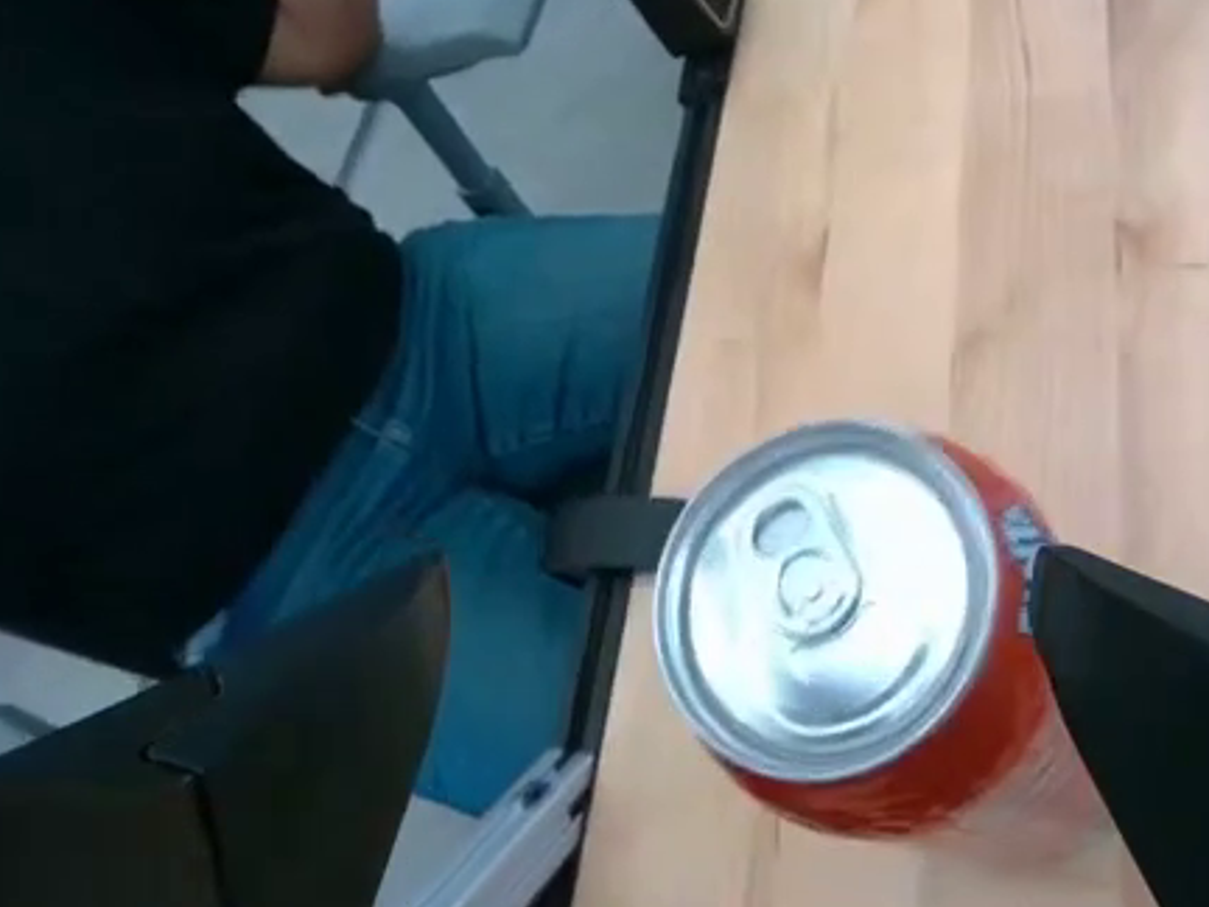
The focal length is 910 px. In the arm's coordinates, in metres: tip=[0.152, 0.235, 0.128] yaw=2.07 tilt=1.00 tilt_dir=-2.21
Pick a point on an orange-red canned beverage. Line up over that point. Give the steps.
Orange-red canned beverage: at (846, 648)
Where the gripper would land: (836, 626)
Gap right in the picture ≈ 0.000 m
Gap up in the picture ≈ -0.004 m
Picture right, in the arm's axes = (cos(yaw), sin(yaw)) = (cos(2.07), sin(2.07)) = (-0.479, 0.878)
Picture up, in the arm's axes = (-sin(yaw), cos(yaw)) = (-0.878, -0.479)
Move = gap right × picture right + gap up × picture up = 0.000 × (-0.479, 0.878) + (-0.004) × (-0.878, -0.479) = (0.004, 0.002) m
Goal = tip + move = (0.152, 0.235) + (0.004, 0.002) = (0.156, 0.237) m
Length of the move = √(0.004² + 0.002²) = 0.004 m
Lined up before the move (within 0.02 m)? 0.004 < 0.02, so yes
